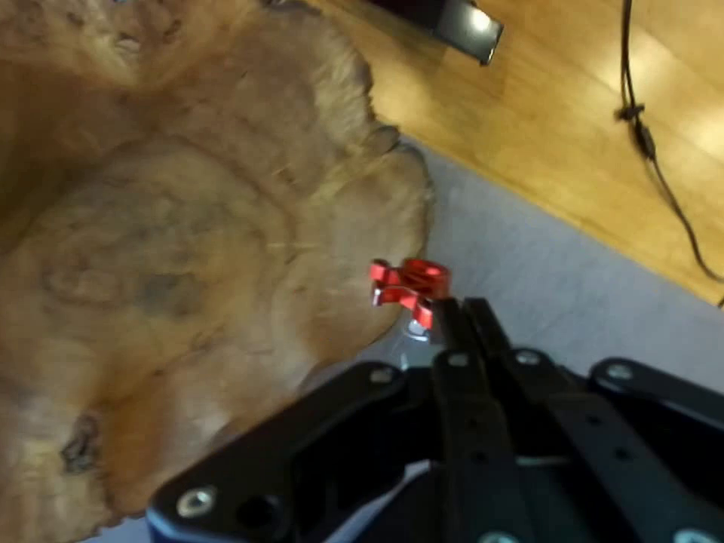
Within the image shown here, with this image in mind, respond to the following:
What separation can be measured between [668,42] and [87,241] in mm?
1397

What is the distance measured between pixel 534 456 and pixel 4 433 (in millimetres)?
279

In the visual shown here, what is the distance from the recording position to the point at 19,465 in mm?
284

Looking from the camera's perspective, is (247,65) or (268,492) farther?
(247,65)

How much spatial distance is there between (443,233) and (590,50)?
1076 millimetres

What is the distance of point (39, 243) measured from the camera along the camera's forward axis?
271 millimetres

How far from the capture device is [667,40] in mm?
1269

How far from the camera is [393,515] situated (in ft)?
0.28

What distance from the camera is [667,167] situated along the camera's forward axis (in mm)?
1392

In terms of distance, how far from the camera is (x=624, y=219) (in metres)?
1.41

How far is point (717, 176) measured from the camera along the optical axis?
1.45m

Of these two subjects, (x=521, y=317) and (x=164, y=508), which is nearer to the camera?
(x=164, y=508)

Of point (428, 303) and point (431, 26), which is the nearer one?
point (428, 303)

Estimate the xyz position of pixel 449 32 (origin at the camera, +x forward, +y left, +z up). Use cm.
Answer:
(100.0, -15.8, 43.1)

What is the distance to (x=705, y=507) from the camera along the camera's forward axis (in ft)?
0.25

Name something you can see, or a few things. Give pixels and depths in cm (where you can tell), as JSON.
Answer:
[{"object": "wooden tray", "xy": [174, 225], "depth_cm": 29.0}, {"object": "grey tabletop", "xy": [498, 248], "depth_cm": 37.4}, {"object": "black cord", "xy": [681, 217]}, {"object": "keys", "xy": [409, 287], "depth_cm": 18.1}]

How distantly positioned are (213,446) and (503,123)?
1078mm

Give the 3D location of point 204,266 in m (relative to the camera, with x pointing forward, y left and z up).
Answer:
(0.302, 0.086, 0.003)
